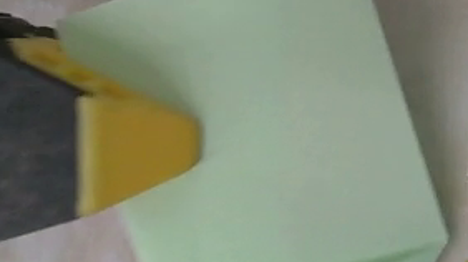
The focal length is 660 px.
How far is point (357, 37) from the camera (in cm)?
18.3
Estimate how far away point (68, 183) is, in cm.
17.2
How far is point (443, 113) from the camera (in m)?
0.20
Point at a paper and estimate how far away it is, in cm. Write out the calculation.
Pixel: (286, 254)
Edge pixels: (131, 230), (416, 146)
Size in pixels = sqrt((416 - 131)^2 + (230 - 146)^2) = 297 px
Physical size: about 8.7 cm
Distance from the camera = focal length * physical size / size in pixels = 660 * 8.7 / 297 = 19.3 cm
